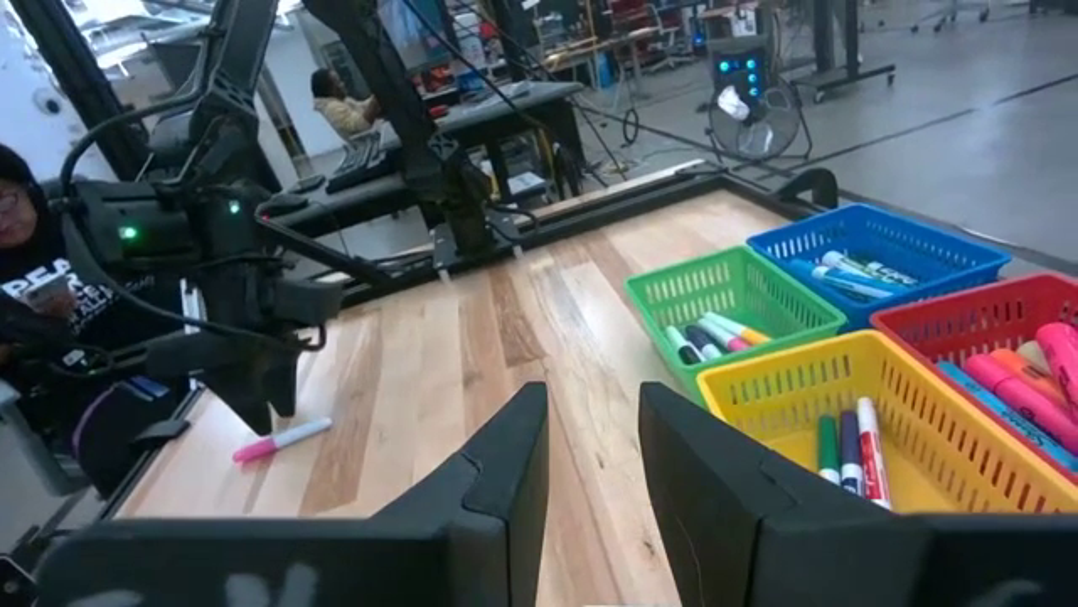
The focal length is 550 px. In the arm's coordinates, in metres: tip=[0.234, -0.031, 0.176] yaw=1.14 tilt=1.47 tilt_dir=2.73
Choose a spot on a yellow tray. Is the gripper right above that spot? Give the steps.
Yellow tray: at (960, 466)
Spot straight below the gripper: below the picture
Gap right in the picture ≈ 0.166 m
Gap up in the picture ≈ 0.113 m
Picture right, in the arm's axes = (cos(yaw), sin(yaw)) = (cos(1.14), sin(1.14)) = (0.418, 0.909)
Picture up, in the arm's axes = (-sin(yaw), cos(yaw)) = (-0.909, 0.418)
Move = gap right × picture right + gap up × picture up = 0.166 × (0.418, 0.909) + 0.113 × (-0.909, 0.418) = (-0.033, 0.198) m
Target = tip + move = (0.234, -0.031) + (-0.033, 0.198) = (0.201, 0.167) m
Distance to move = √((-0.033)² + 0.198²) = 0.201 m
Lined up (within 0.02 m)? 0.201 ≥ 0.02, so no
